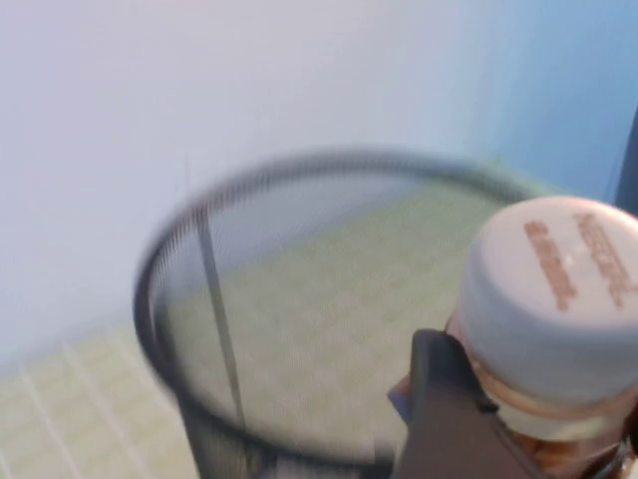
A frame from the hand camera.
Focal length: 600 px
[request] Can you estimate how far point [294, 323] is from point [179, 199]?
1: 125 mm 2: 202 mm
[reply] 2: 202 mm
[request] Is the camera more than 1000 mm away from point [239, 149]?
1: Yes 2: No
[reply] 2: No
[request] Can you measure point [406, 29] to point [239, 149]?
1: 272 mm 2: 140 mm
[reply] 1: 272 mm
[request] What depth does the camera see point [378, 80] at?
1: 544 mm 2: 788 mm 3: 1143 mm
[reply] 2: 788 mm
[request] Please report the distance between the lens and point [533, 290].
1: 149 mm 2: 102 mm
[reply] 2: 102 mm
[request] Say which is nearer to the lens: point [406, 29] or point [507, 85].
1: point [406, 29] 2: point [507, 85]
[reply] 1: point [406, 29]
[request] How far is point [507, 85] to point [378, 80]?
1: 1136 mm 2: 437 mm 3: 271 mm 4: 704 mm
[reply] 3: 271 mm
